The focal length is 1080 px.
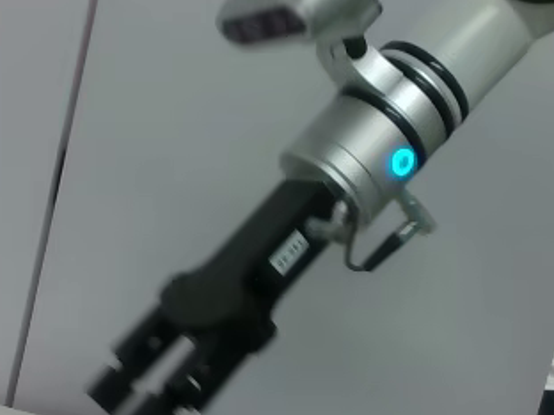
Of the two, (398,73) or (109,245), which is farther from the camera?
(109,245)

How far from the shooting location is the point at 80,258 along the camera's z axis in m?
0.801

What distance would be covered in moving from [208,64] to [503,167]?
0.222 m

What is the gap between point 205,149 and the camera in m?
0.787

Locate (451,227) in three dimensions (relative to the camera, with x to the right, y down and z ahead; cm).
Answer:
(12.5, 1.5, 78.5)

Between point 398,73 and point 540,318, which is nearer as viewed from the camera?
point 398,73

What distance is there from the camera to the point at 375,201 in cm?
56.0

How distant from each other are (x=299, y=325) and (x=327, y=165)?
274 mm

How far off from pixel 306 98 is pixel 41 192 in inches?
8.17

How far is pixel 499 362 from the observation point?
0.796m

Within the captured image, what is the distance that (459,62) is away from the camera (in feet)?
1.909

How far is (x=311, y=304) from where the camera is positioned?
797 millimetres

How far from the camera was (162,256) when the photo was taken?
0.798 metres

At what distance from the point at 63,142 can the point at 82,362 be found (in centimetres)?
16.7

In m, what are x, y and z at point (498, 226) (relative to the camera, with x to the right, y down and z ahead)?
(0.157, 0.014, 0.784)

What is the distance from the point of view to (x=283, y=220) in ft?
1.771

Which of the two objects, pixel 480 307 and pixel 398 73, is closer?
pixel 398 73

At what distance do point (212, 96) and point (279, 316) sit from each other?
170 millimetres

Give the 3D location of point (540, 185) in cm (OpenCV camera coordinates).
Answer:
(18.6, -1.5, 78.0)

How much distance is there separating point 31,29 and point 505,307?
0.398m

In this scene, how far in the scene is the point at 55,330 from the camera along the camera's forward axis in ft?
2.652
